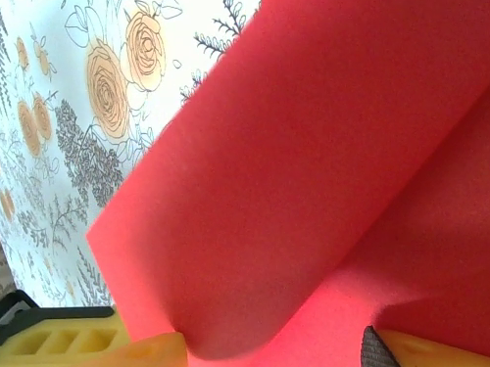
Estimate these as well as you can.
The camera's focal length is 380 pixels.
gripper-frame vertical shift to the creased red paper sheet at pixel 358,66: Up by 6.6cm.
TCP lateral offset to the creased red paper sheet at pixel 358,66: Right by 1.3cm.
